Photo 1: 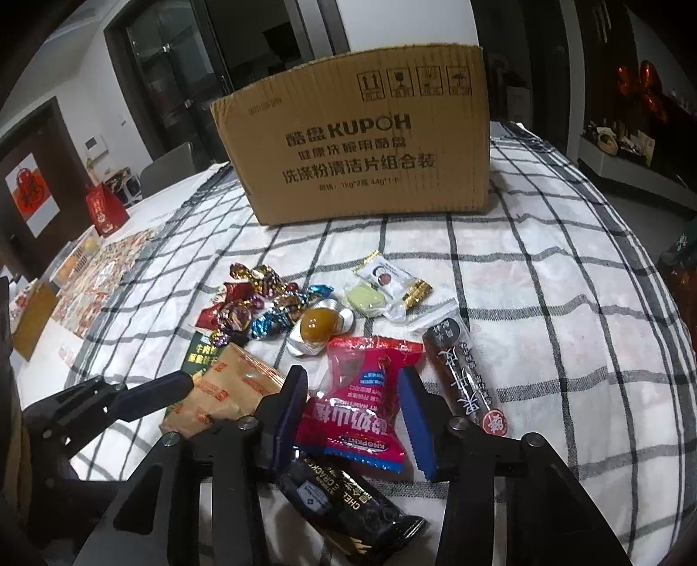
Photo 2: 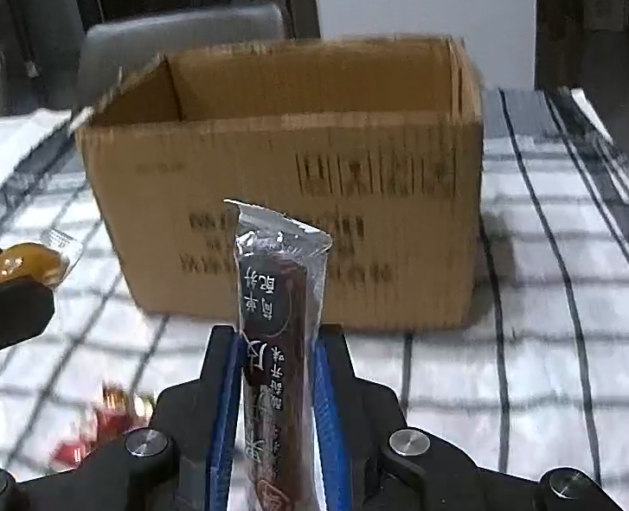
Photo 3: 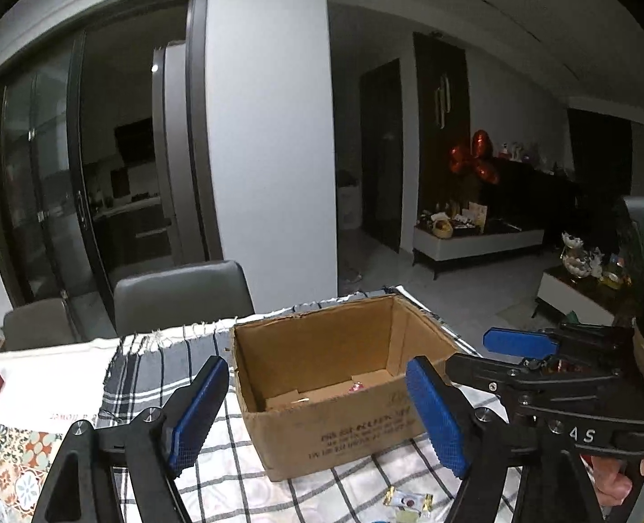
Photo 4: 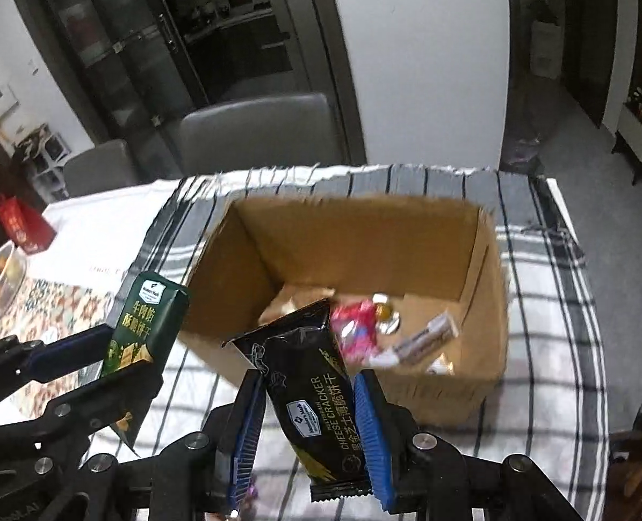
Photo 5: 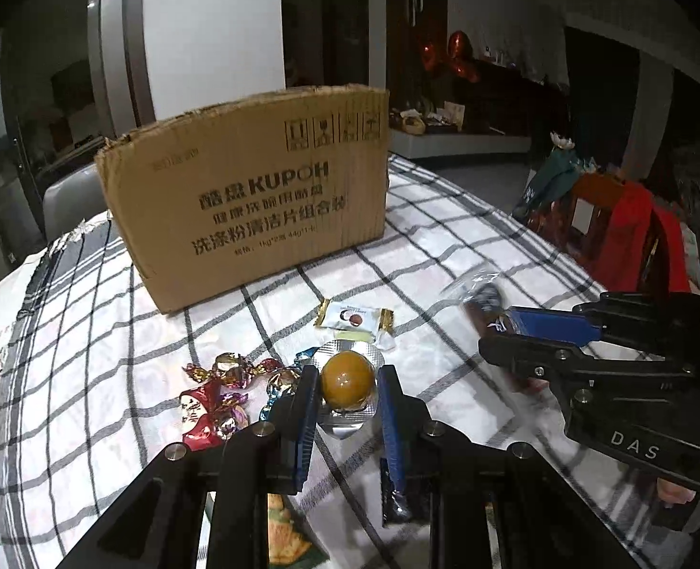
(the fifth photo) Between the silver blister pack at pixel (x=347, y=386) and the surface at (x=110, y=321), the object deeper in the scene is the surface at (x=110, y=321).
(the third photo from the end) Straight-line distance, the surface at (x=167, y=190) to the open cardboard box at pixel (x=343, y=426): 1.52 m.
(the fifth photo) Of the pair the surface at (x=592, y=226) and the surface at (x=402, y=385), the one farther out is the surface at (x=592, y=226).
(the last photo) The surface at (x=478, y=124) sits 2.46 m from the camera.
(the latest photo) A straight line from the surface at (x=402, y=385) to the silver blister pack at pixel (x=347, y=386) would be 0.08 m long.
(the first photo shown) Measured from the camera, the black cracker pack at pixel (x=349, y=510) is 0.09 m away.
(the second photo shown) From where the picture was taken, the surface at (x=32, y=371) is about 0.35 m away.
